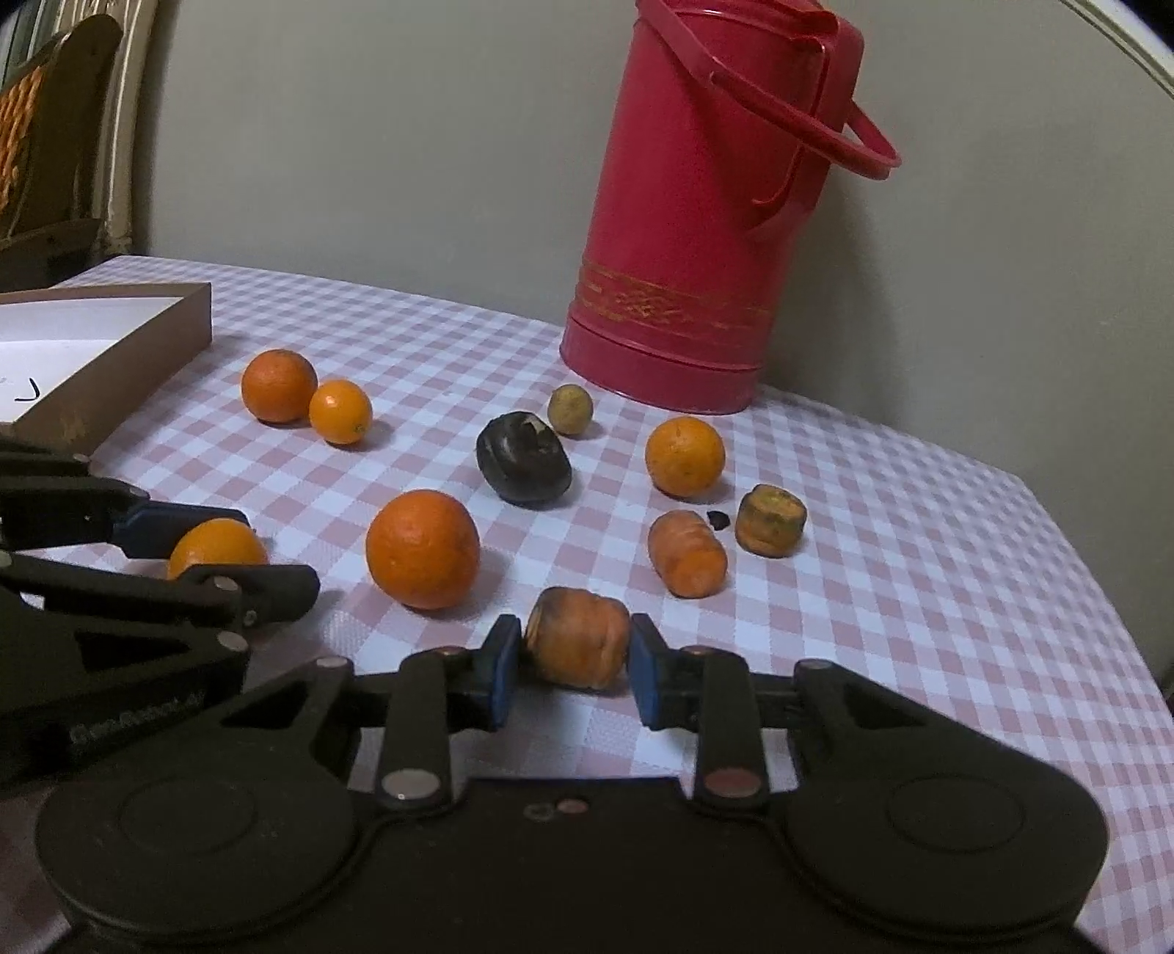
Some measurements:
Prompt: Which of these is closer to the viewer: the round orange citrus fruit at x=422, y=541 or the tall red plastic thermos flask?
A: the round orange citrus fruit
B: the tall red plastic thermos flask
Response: A: the round orange citrus fruit

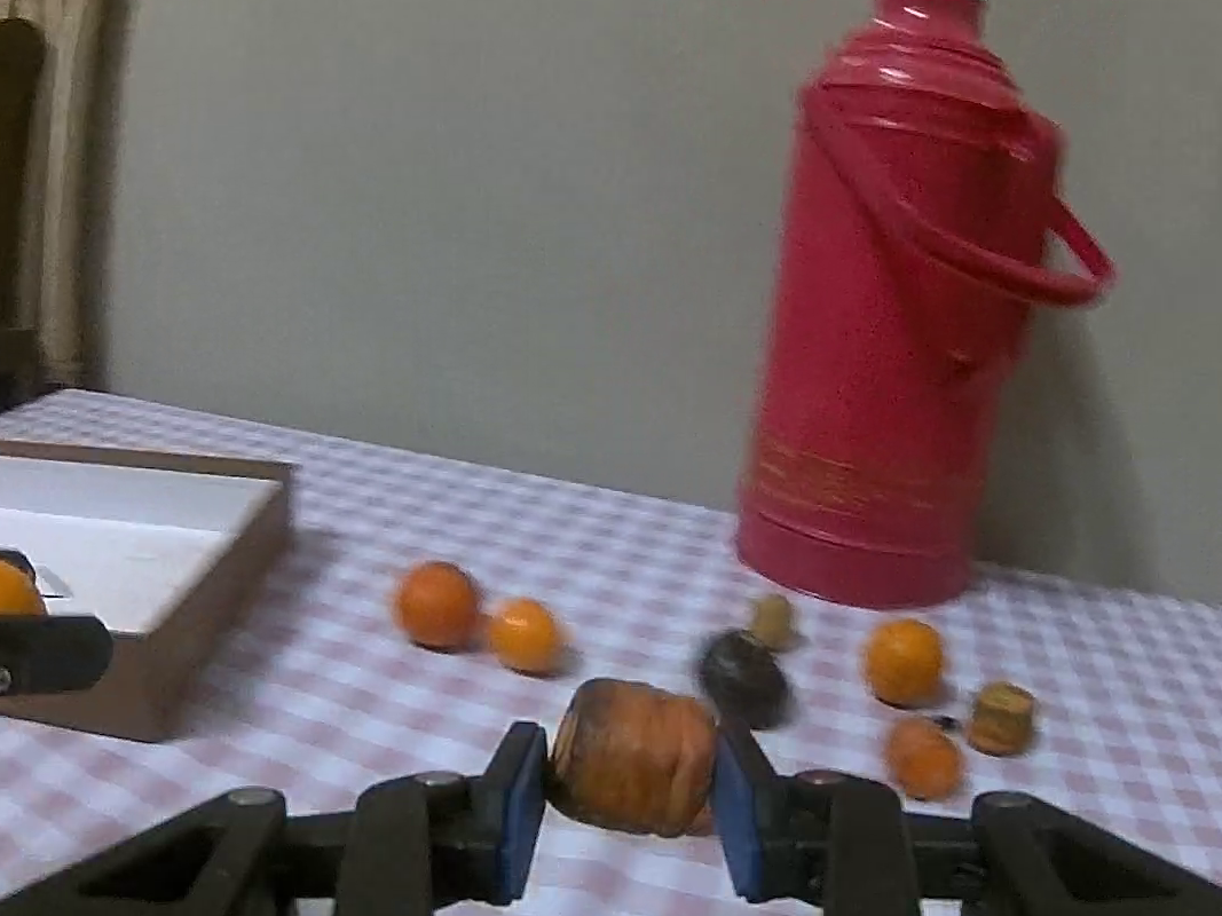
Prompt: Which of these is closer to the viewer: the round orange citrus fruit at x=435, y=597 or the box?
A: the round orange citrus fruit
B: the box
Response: A: the round orange citrus fruit

